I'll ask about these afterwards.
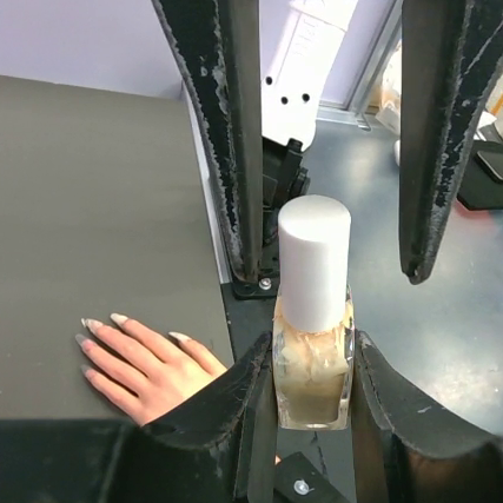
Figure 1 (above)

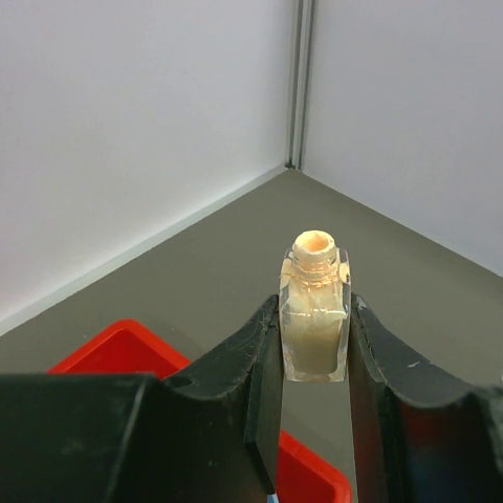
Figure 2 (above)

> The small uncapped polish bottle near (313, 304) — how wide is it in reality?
~0.020 metres.
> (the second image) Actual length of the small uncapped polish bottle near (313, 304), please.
~0.046 metres.
